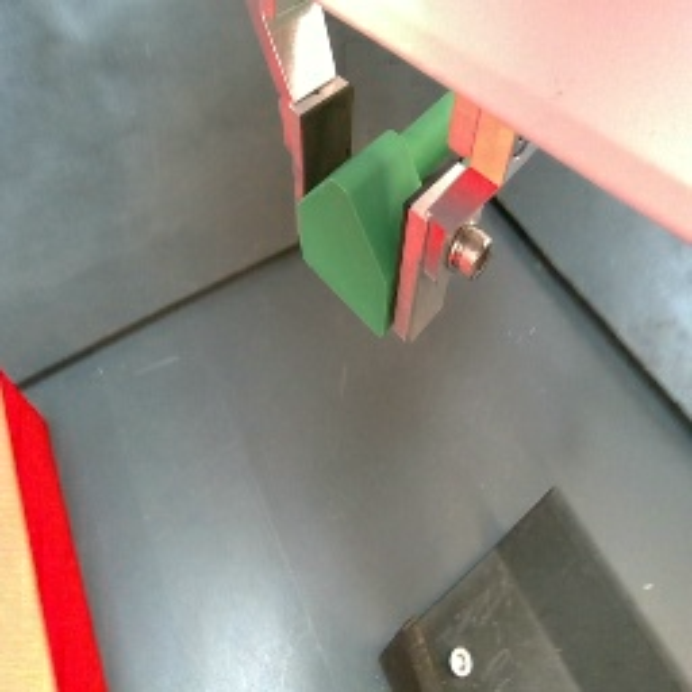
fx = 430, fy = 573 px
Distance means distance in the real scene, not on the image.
Distance (the point at 558,120, the point at 125,406): 26.7 centimetres
distance between the point at 560,587 and the point at 233,77: 30.1 centimetres
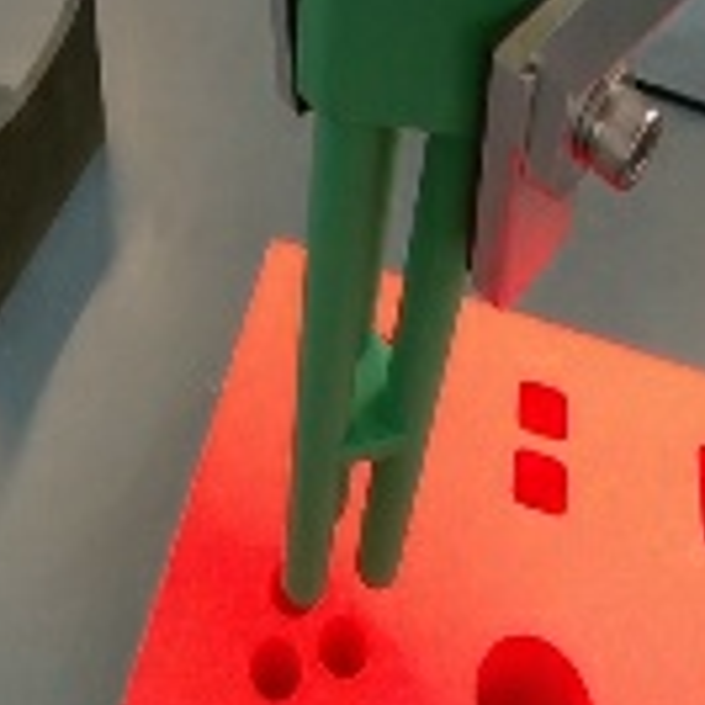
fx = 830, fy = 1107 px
Distance (the point at 172,2, the point at 124,267): 17.5 centimetres
distance between the point at 506,447 and the point at 135,564: 13.7 centimetres
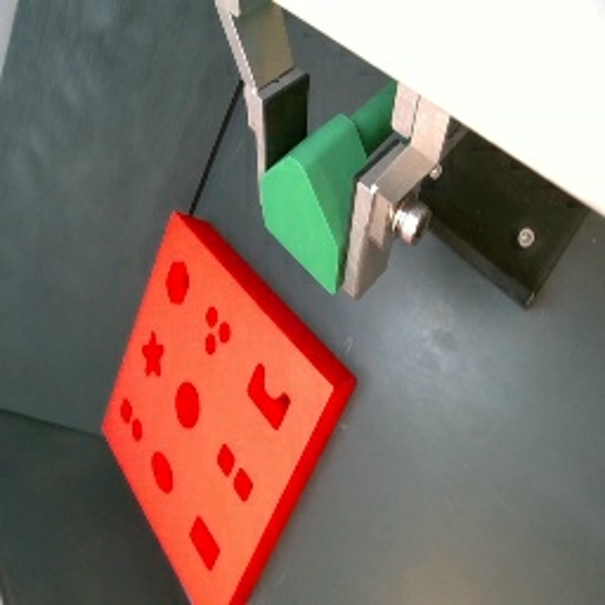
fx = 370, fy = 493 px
Distance (the point at 443,147, the point at 79,535): 50.6 centimetres
distance between the point at 277,185 and the point at 107,161: 34.4 centimetres
